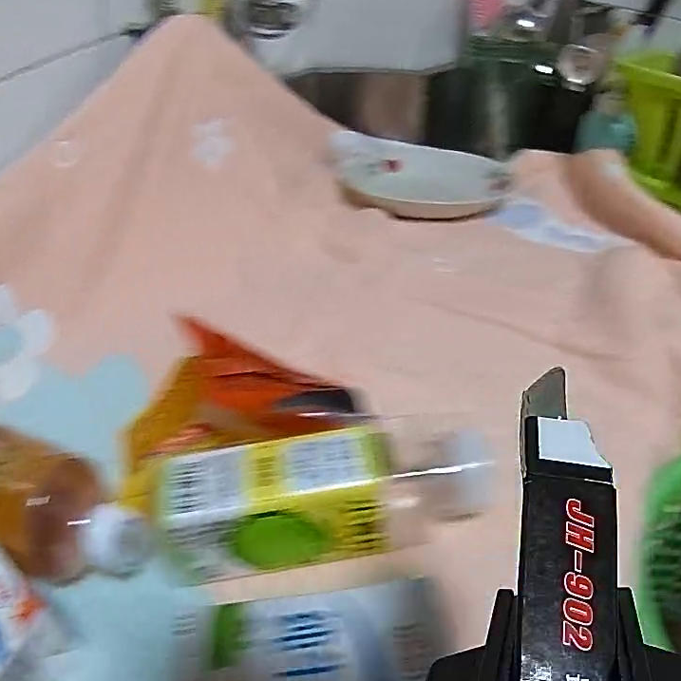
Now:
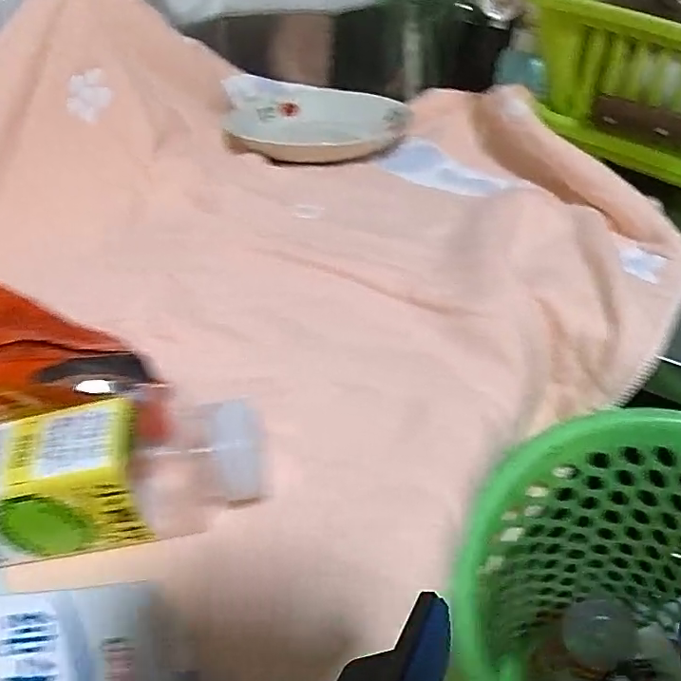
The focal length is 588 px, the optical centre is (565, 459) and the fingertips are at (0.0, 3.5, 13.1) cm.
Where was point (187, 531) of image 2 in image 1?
[416, 542]
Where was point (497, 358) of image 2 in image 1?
[648, 397]
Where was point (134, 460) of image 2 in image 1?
[390, 478]
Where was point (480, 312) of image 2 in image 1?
[627, 357]
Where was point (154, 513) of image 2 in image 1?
[392, 526]
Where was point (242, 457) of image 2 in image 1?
[482, 476]
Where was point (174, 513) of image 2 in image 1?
[407, 526]
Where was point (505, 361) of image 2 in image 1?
[655, 399]
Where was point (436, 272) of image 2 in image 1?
[579, 322]
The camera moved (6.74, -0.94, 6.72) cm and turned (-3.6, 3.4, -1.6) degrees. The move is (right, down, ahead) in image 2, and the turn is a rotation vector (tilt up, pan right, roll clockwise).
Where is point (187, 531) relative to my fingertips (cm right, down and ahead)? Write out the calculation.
Same point in image 1: (416, 542)
Lens distortion: too large to triangulate
Depth ≈ 20.7 cm
Right of the camera ≈ -15.8 cm
Down from the camera ≈ 3.0 cm
From the fingertips = (right, down, depth) - fingertips = (-15.8, 3.0, 20.7) - (0.0, 3.5, 13.1) = (-15.8, -0.5, 7.6) cm
Is that point where the fingertips would close? no
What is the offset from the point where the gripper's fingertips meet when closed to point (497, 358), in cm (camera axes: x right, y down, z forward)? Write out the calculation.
Same point in image 1: (648, 397)
Lens distortion: small
Without the rotation = (648, 397) rotated by (3.6, -3.4, 1.6) degrees = (615, 362)
Disparity in x = 615 - 497 = 118 px
Pixels from centre = 615 - 565 = 50 px
Depth = (focal length * move right - pixels from centre * move ahead) / disparity = (588 * 6.74 - 50 * 6.72) / 118 = (3963.12 - 336) / 118 = 3627.12 / 118 = 30.7 cm
Right of the camera = (x - centre x) * depth / focal length = (497 - 565) * 30.7 / 588 = -3.6 cm
Down from the camera = (y - centre y) * depth / focal length = (358 - 459) * 30.7 / 588 = -5.3 cm
From the fingertips = (right, down, depth) - fingertips = (-3.6, -5.3, 30.7) - (0.0, 3.5, 13.1) = (-3.6, -8.8, 17.6) cm
Is that point where the fingertips would close? no
